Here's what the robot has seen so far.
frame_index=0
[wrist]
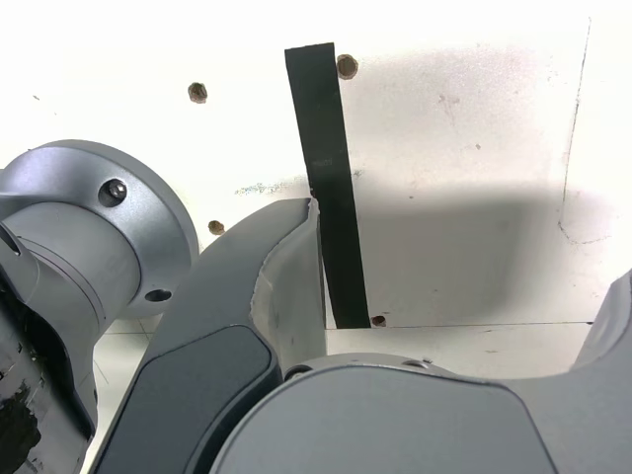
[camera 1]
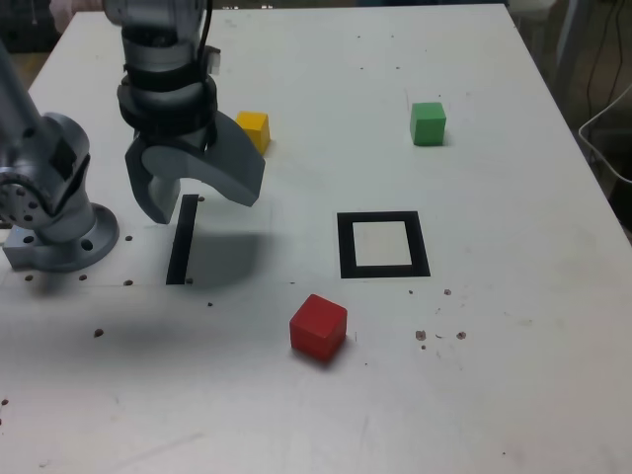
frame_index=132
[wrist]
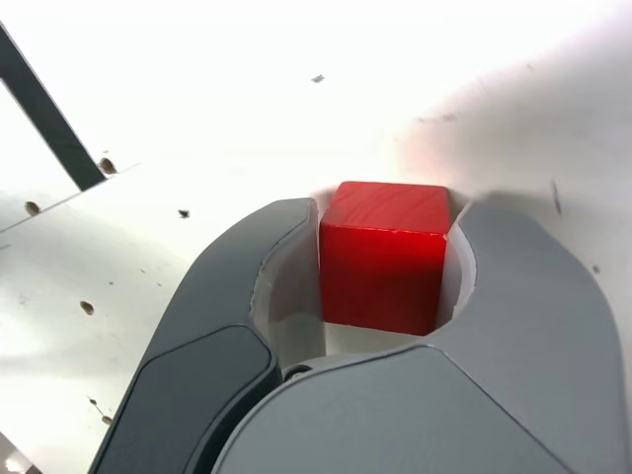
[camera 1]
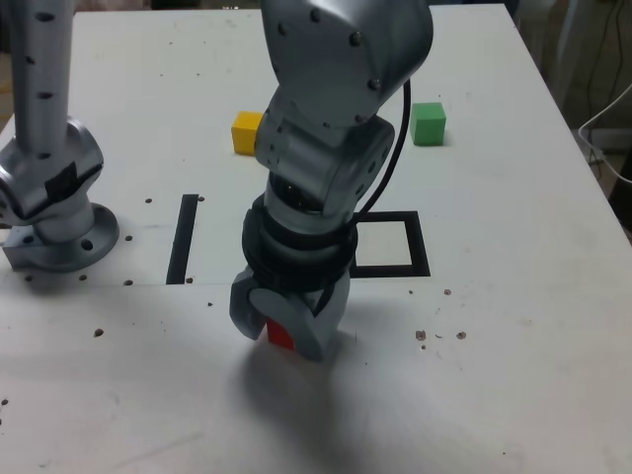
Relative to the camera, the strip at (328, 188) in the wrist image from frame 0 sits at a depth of 0.181 m.
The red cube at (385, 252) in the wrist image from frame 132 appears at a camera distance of 0.120 m.
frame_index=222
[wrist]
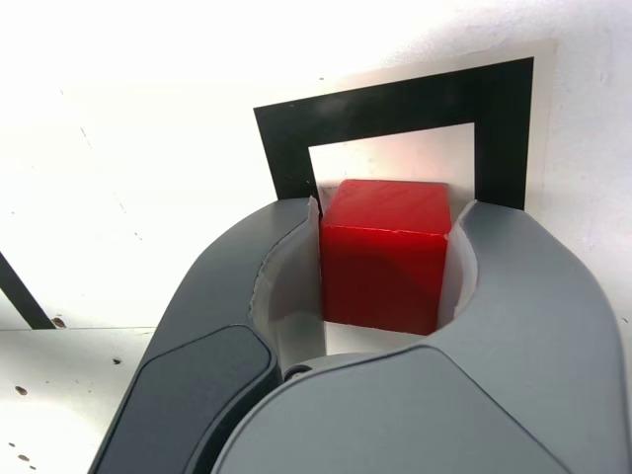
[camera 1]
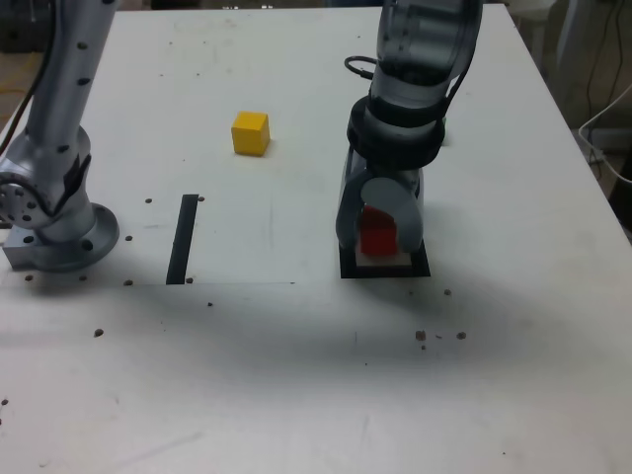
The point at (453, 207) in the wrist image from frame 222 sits 0.154 m from the camera.
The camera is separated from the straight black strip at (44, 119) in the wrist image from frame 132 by 0.179 m.
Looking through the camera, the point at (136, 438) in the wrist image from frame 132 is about 0.061 m away.
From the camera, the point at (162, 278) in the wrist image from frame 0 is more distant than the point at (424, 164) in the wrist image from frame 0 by 0.030 m.
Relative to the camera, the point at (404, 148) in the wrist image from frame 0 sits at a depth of 0.167 m.
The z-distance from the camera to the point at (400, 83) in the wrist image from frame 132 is 0.132 m.
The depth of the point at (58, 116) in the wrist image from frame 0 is 0.178 m.
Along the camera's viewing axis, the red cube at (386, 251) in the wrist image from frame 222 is 0.122 m out.
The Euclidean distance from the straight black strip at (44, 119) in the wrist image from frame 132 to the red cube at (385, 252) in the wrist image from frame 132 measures 0.170 m.
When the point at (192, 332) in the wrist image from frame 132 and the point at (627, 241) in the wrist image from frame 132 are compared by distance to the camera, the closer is the point at (192, 332) in the wrist image from frame 132.
